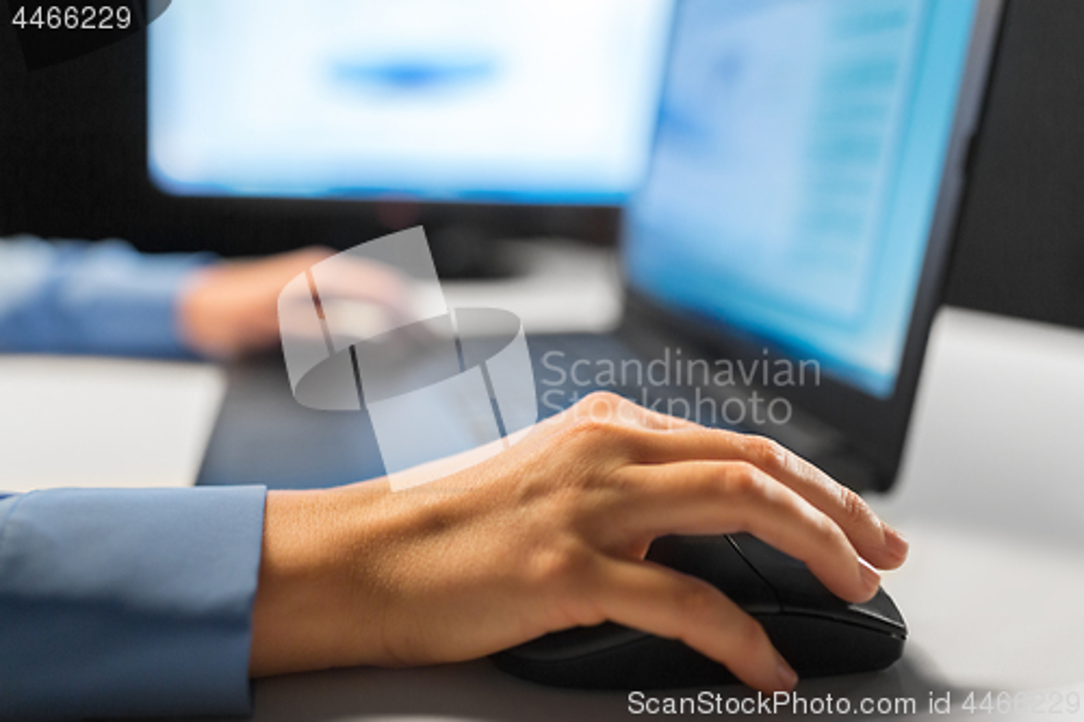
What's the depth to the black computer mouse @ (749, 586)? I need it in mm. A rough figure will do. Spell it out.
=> two hundred eighty-seven millimetres
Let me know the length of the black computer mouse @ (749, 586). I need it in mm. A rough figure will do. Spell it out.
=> one hundred three millimetres
